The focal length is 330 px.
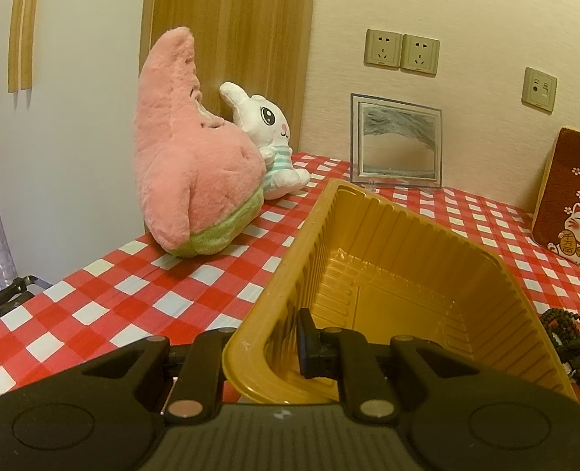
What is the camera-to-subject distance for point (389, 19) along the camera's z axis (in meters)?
0.602

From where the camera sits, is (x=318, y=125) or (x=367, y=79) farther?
(x=318, y=125)

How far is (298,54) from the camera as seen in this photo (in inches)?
25.75

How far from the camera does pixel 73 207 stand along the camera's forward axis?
1.564 feet

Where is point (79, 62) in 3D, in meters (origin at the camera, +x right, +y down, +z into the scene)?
(-0.305, -0.253, 0.352)

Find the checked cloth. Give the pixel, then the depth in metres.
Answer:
[114,300], 0.260 metres

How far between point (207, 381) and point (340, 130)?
0.761 meters

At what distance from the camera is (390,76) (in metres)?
0.661

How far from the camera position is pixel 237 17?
418mm

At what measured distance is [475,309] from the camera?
0.281 meters

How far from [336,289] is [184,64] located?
0.266 metres

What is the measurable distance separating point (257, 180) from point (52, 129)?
407mm

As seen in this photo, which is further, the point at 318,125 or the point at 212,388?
the point at 318,125

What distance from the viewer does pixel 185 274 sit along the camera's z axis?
313 millimetres

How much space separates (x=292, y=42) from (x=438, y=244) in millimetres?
540

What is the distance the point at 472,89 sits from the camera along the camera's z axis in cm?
59.4

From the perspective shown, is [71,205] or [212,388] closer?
[212,388]

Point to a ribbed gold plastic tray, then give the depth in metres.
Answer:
[400, 264], 0.324 metres

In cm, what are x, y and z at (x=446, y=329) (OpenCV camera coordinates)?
(14.3, 8.5, 26.5)
